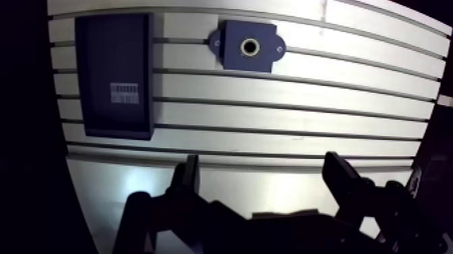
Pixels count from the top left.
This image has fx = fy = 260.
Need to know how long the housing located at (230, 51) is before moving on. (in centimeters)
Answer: 12.4 cm
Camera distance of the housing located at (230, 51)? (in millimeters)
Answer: 369 mm
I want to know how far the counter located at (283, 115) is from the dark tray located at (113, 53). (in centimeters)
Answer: 30.6 cm
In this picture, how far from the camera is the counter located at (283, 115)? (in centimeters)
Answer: 44.4 cm
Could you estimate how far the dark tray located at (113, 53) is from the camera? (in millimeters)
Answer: 384 mm
